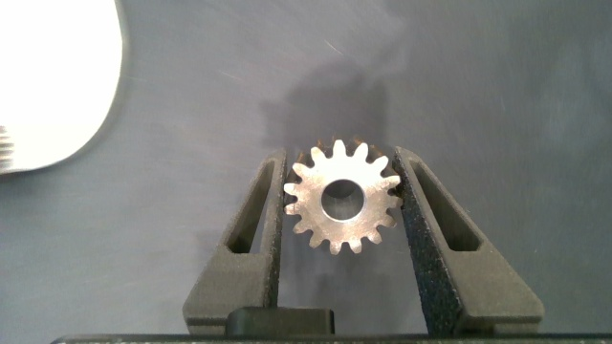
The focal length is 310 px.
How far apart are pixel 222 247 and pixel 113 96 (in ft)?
0.41

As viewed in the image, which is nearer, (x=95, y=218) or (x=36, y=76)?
(x=36, y=76)

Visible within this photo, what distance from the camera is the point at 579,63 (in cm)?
14.1

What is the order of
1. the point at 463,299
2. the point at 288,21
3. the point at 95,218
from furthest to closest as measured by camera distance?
1. the point at 95,218
2. the point at 288,21
3. the point at 463,299

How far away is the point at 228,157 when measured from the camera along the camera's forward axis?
0.16 meters

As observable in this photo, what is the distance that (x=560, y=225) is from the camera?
0.16 metres

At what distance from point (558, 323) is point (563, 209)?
66 mm

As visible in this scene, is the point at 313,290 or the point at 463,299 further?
the point at 313,290

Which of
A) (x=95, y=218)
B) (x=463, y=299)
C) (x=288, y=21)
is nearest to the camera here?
(x=463, y=299)

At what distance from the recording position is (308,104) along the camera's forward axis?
15.2cm

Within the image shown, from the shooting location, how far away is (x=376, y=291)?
0.560 ft

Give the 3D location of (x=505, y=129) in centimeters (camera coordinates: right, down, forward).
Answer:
(9.4, -2.1, 14.8)

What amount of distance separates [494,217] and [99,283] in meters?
0.22

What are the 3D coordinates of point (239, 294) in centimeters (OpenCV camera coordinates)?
(-1.5, 2.6, 6.6)

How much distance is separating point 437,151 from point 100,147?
173 mm

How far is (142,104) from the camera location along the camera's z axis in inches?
6.16

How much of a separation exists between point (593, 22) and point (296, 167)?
14.9 centimetres

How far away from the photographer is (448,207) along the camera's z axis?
0.297ft

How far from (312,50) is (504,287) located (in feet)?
0.40

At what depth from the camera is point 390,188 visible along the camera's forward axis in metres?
0.11

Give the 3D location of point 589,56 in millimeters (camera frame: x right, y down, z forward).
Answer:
(126, -52, 140)

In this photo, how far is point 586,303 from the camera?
0.17m

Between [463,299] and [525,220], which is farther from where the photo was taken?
[525,220]
